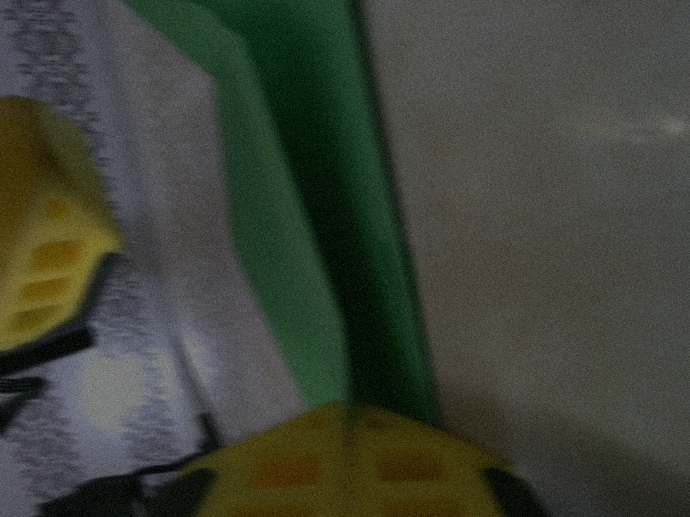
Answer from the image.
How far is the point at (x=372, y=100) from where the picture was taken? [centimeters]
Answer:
7.7
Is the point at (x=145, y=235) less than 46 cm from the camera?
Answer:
no
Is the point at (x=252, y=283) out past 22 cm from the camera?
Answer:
no
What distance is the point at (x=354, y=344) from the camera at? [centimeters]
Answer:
10.2
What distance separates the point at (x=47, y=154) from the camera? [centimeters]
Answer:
7.5
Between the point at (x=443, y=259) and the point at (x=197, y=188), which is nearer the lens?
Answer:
point at (x=443, y=259)
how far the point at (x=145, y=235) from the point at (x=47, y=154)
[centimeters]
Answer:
57.9
